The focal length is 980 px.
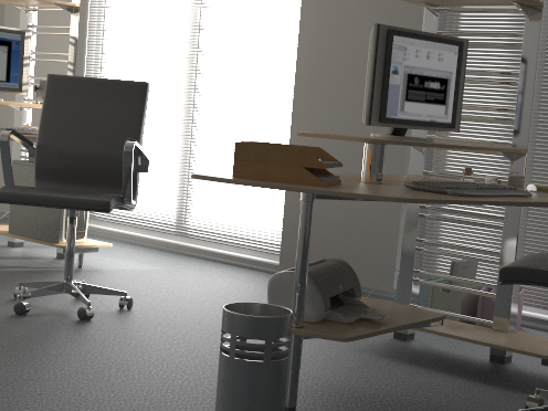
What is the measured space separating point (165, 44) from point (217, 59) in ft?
1.59

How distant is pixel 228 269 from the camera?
5879 millimetres

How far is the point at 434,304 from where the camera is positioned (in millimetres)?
4798

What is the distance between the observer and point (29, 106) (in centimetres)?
595

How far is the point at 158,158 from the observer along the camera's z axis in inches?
258

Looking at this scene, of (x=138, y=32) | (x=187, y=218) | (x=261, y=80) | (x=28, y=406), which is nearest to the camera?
(x=28, y=406)

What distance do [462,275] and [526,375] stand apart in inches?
37.9

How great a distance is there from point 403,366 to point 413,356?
193 mm

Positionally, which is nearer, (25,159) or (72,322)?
(72,322)

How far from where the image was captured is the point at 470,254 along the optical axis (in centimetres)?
513

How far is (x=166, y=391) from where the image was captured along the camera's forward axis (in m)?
3.26

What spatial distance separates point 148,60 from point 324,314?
3.95 metres

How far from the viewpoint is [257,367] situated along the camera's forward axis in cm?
282

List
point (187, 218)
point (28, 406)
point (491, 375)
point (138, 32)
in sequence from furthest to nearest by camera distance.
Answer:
point (138, 32) → point (187, 218) → point (491, 375) → point (28, 406)

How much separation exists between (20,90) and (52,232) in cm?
87

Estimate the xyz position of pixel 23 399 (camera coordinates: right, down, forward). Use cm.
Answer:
(-78, 60, 306)

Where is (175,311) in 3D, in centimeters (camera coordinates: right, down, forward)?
(-46, 49, 455)

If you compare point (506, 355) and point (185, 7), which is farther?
point (185, 7)

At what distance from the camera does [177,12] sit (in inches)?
259

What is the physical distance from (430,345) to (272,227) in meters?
1.87

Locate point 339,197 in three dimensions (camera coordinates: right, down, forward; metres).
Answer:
(0.21, -0.03, 3.12)

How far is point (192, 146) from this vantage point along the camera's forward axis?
21.3ft

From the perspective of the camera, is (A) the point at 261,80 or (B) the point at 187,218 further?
(B) the point at 187,218
